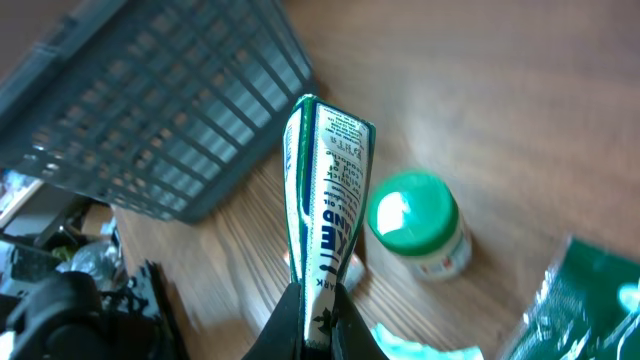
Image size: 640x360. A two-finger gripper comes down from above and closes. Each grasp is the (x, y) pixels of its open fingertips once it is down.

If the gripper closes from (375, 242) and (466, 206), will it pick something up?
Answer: Yes

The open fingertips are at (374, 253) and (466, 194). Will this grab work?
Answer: Yes

